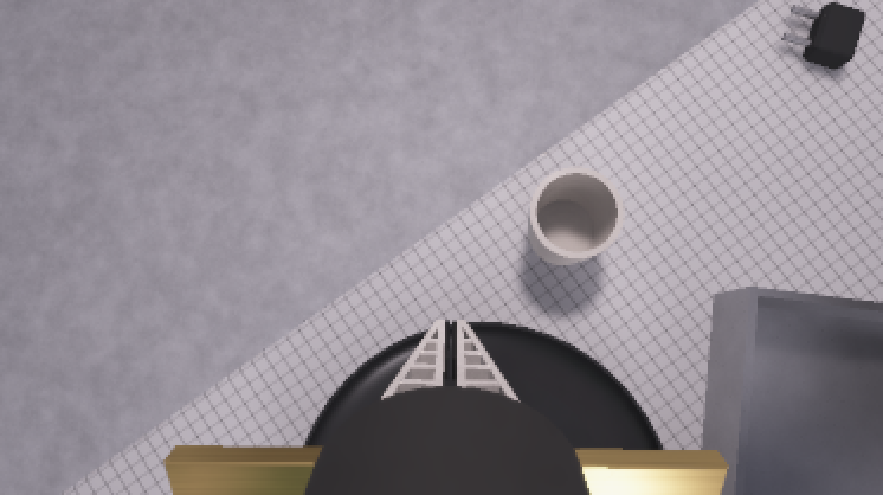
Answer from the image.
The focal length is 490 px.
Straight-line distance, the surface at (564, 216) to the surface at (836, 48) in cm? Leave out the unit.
19

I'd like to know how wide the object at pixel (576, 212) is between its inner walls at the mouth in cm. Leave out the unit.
4

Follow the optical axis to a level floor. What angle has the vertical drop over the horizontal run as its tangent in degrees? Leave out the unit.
78

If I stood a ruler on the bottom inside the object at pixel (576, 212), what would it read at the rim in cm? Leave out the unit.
4

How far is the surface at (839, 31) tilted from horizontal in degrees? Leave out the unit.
0

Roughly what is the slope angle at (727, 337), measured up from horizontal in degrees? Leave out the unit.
90

